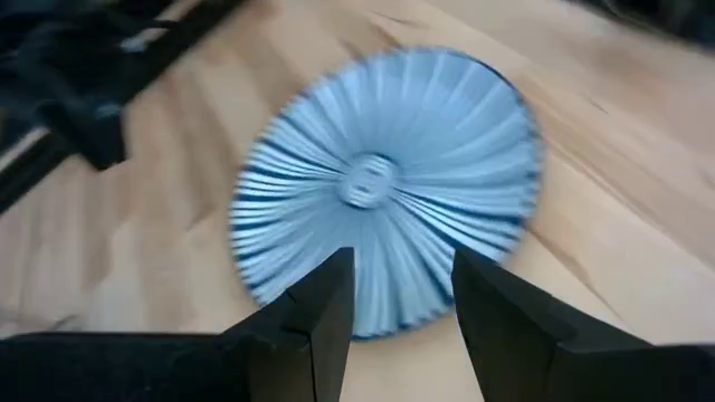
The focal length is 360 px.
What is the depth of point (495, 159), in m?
0.228
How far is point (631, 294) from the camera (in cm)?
17.1
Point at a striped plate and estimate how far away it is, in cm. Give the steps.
Pixel: (393, 166)
Opposite edges: (264, 304), (503, 80)
Span in the image = sqrt((503 - 264)**2 + (304 - 80)**2) = 328 px
True span ~ 22.6 cm
Depth = focal length * true span / span in the image = 360 * 22.6 / 328 = 24.8 cm
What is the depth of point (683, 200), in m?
0.180
